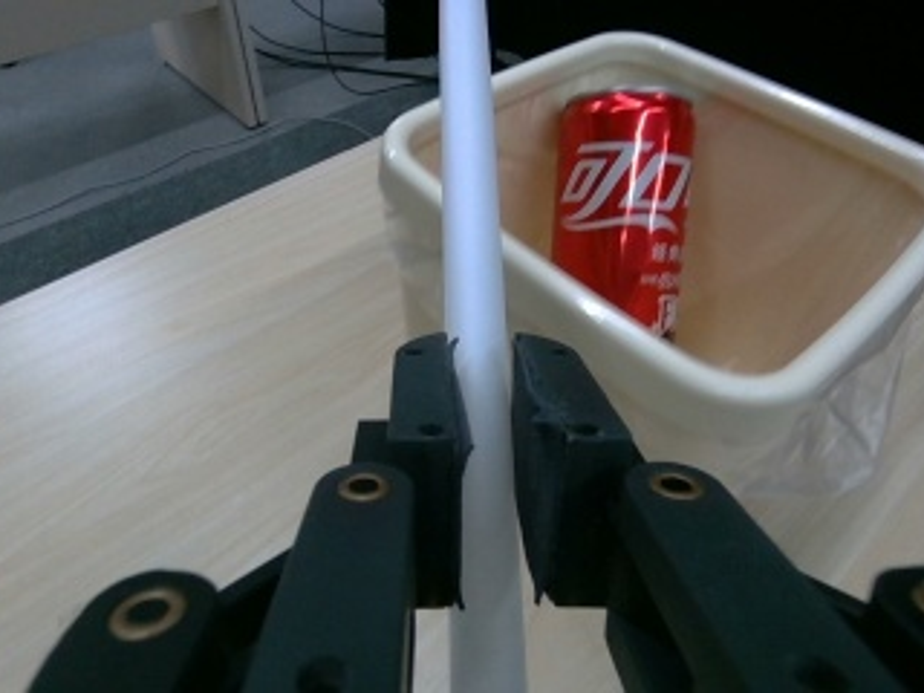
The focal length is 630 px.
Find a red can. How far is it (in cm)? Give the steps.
Pixel: (622, 203)
Edges: (556, 207), (685, 215)
Size in pixels = sqrt((685 - 556)^2 + (215 - 207)^2) = 129 px
Real size: about 5.2 cm
Depth = focal length * real size / size in pixels = 630 * 5.2 / 129 = 25.4 cm
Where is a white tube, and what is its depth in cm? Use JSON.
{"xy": [474, 290], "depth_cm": 11.0}
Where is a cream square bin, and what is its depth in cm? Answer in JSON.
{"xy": [743, 382], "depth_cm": 15.1}
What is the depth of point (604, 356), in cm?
16.6
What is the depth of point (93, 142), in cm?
162.3
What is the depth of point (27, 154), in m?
1.588
